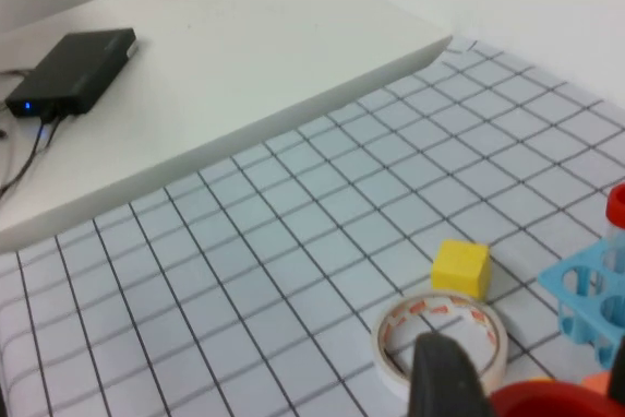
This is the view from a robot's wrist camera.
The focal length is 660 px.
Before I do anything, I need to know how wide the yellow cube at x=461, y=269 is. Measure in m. Roughly 0.04 m.
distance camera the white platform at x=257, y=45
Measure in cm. Looks like 93 cm.
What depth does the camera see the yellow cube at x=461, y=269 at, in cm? Somewhere near 47 cm.
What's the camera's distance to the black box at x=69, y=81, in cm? It's roughly 91 cm from the lens.
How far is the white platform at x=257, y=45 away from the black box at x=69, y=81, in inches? Just about 10 in.
